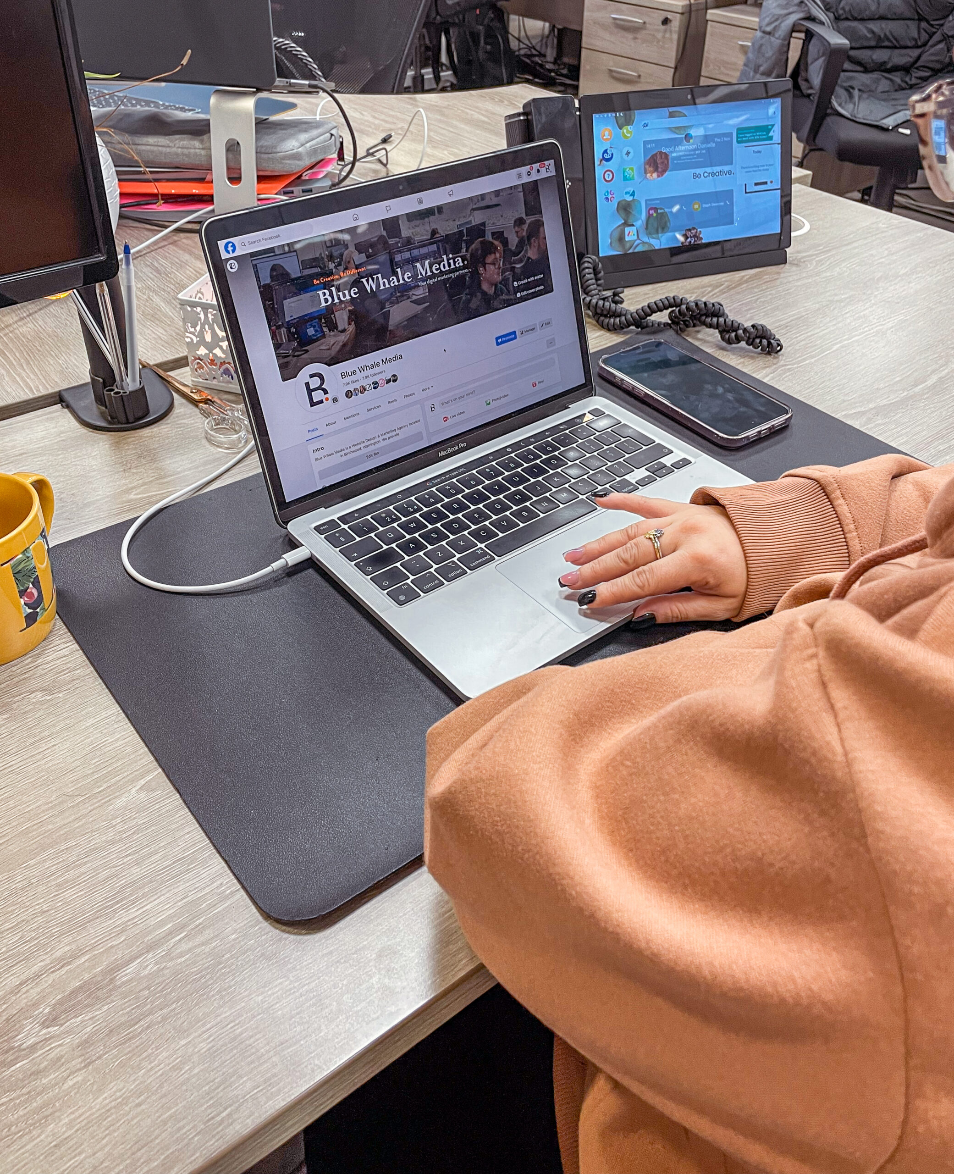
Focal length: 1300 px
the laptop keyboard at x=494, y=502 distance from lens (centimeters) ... 98.3
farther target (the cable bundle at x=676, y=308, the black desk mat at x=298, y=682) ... cable bundle
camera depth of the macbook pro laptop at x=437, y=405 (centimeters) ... 100.7
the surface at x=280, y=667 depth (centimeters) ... 87.2
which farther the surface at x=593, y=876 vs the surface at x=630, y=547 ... surface at x=630, y=547
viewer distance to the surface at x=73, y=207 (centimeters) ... 95.5
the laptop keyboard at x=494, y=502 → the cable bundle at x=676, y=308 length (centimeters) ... 42.2
